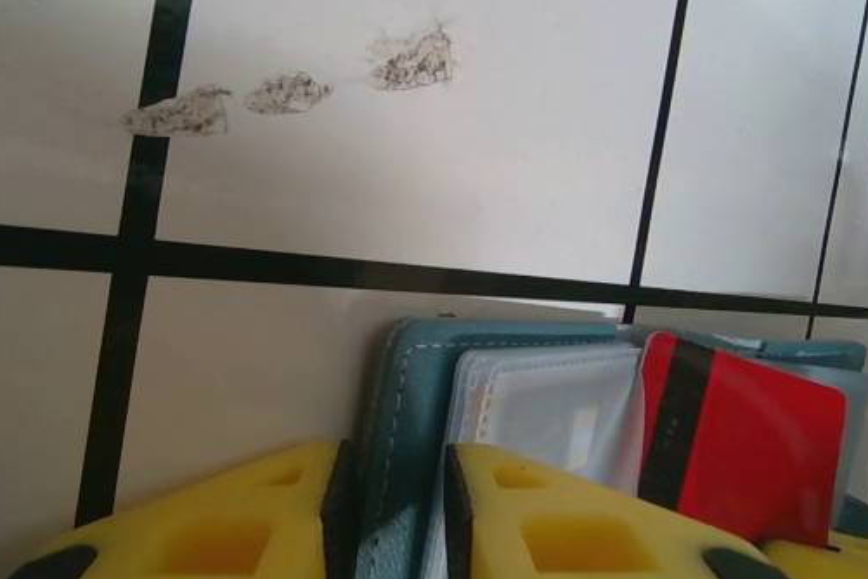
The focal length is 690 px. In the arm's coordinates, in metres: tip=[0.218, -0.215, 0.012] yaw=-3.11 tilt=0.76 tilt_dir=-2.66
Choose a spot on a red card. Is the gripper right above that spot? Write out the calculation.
Red card: pixel (742, 435)
Where the gripper would land: (397, 472)
Offset right in the image ≈ 0.077 m
Offset up in the image ≈ -0.014 m (as if seen from straight overhead; perspective puts the point's pixel above the landing spot)
Image right, in the arm's axes = (cos(yaw), sin(yaw)) = (cos(-3.11), sin(-3.11)) = (-1.000, -0.032)
Image up, in the arm's axes = (-sin(yaw), cos(yaw)) = (0.032, -1.000)
Move = offset right × image right + offset up × image up = 0.077 × (-1.000, -0.032) + (-0.014) × (0.032, -1.000) = (-0.077, 0.012) m
Target = tip + move = (0.218, -0.215) + (-0.077, 0.012) = (0.141, -0.203) m
Distance to move = √((-0.077)² + 0.012²) = 0.078 m
Lined up (within 0.02 m)? 0.078 ≥ 0.02, so no
